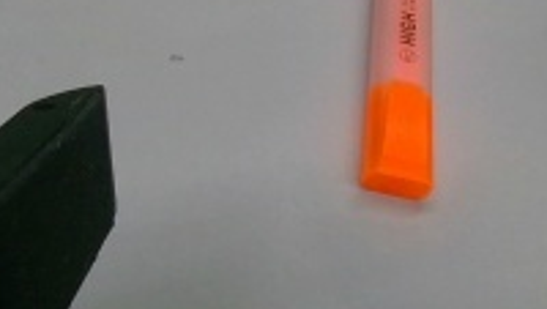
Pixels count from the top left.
Input: Assess if the point at column 34, row 108 is at a larger distance from the camera than the point at column 310, row 173.
Output: Nope
Input: Can you tell if the point at column 58, row 250 is more than 13cm away from the camera?
Output: Nope
Input: What's the depth of the point at column 515, row 157 in this frame?
Output: 22.4cm
Input: How far is the point at column 132, row 25 from me, looking through this camera?
Output: 23.1cm
Input: Guess how far the point at column 359, row 118 is from the lens.
Output: 22.3cm
